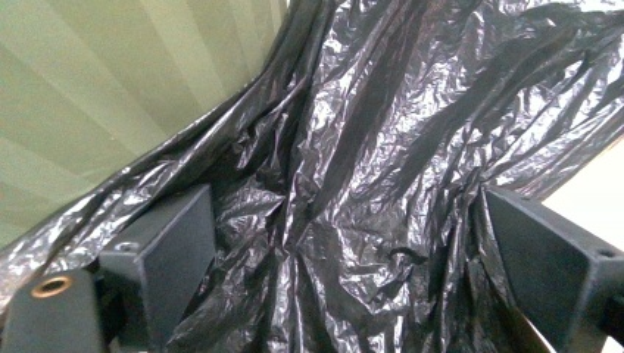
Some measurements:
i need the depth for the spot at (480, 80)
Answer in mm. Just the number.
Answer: 159
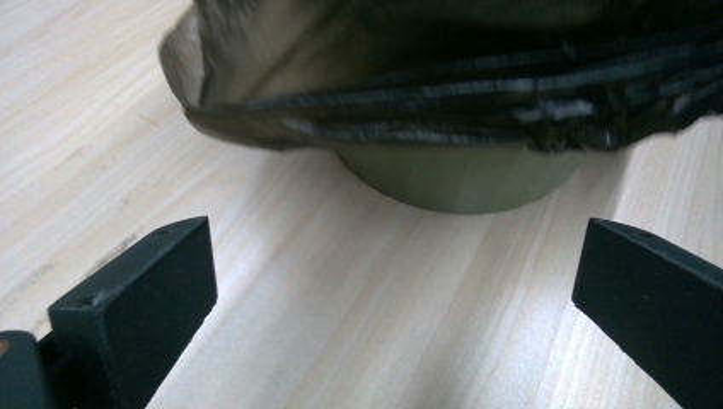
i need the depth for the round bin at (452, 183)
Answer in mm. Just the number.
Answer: 175
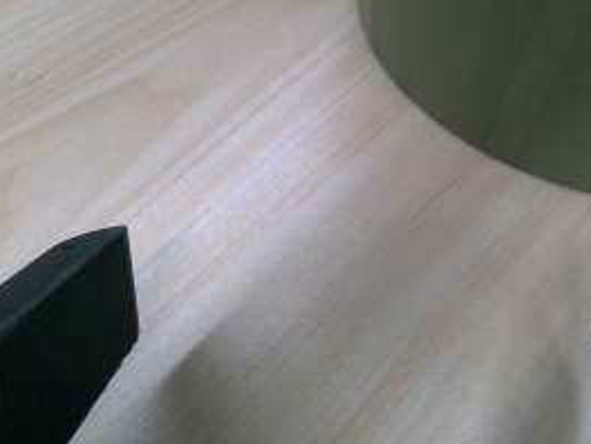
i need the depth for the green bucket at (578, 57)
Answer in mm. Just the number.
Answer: 91
